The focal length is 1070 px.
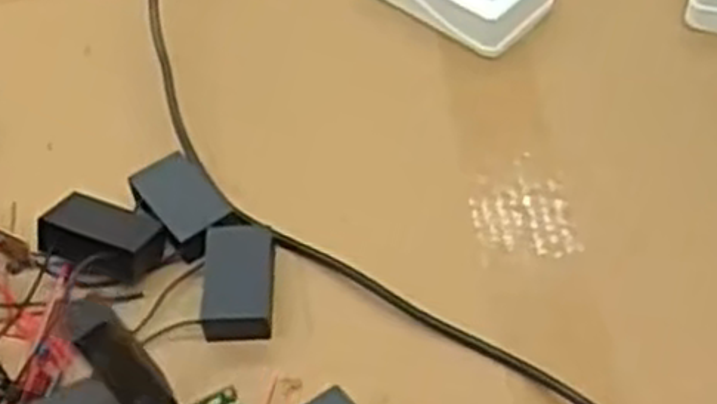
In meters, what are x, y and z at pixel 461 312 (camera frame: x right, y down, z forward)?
(0.044, 0.047, 0.455)

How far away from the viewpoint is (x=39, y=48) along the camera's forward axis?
0.577 m

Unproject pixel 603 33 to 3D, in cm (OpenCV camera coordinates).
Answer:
(12.6, -8.6, 55.3)

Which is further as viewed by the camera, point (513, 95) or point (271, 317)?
point (513, 95)

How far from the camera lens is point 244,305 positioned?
453mm

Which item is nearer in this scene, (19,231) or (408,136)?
(19,231)

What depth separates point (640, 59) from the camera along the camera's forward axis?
0.543 m

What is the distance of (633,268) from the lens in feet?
1.535

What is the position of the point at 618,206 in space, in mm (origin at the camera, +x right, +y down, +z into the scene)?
(118, 2, 488)

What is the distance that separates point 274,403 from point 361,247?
0.277ft

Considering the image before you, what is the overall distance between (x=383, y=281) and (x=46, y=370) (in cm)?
14.7

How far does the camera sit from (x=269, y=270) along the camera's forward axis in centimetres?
46.6

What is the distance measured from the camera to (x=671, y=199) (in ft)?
1.606

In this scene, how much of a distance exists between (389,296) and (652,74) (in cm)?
18.4

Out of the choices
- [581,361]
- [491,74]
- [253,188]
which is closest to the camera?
[581,361]

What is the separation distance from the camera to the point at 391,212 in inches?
19.37

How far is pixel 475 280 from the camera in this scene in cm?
46.4

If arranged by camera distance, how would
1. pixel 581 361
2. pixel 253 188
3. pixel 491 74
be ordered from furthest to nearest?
1. pixel 491 74
2. pixel 253 188
3. pixel 581 361

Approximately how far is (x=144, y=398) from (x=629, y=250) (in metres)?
0.218

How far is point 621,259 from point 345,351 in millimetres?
129

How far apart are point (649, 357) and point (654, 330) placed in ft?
0.044

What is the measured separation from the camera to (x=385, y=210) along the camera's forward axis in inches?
19.39
